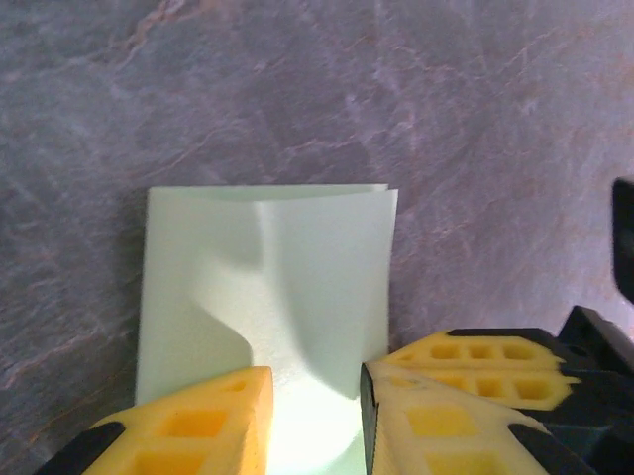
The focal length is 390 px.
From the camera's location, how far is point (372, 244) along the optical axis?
5.44 inches

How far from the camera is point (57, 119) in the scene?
0.075m

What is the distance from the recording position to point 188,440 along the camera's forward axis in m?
0.062

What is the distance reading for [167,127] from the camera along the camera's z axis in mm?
89

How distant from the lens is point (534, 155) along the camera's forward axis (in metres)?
0.244

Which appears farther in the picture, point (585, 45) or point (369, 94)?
point (585, 45)

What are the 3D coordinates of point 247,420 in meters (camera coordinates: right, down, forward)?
(-0.012, 0.033, 0.070)

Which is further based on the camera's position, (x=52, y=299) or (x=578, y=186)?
(x=578, y=186)

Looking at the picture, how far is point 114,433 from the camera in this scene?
2.54 inches

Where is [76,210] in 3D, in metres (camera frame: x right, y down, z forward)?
(-0.048, -0.006, 0.078)

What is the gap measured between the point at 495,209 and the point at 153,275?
0.185 meters

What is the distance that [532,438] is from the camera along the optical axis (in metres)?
0.057

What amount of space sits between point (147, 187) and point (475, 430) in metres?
0.080

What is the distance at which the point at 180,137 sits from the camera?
0.092 metres

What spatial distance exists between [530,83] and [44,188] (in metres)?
0.256

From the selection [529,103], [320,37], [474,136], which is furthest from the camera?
[529,103]

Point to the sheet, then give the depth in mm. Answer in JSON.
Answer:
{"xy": [267, 277], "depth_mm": 104}

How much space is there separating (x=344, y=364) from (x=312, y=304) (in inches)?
1.09
